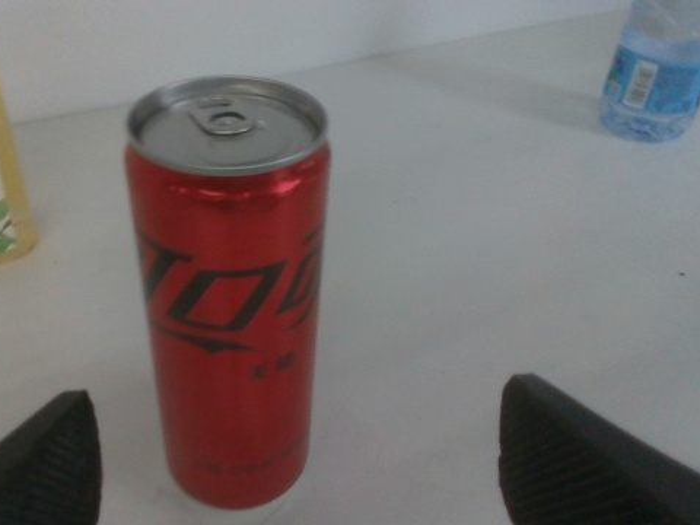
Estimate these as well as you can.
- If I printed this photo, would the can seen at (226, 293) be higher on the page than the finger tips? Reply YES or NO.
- YES.
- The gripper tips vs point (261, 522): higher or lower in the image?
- Higher.
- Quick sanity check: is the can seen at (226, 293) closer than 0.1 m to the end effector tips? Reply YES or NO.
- YES.
